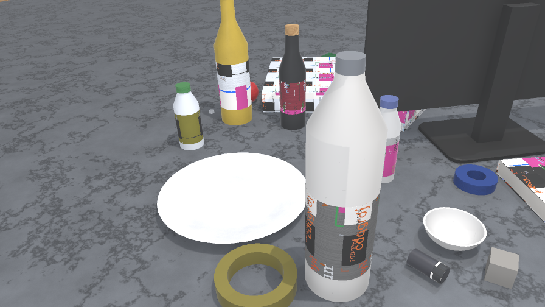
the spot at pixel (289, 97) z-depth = 90 centimetres
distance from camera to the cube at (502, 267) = 52 centimetres
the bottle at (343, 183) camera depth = 43 centimetres
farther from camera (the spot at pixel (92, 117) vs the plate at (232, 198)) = the spot at pixel (92, 117)
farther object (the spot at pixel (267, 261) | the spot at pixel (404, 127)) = the spot at pixel (404, 127)
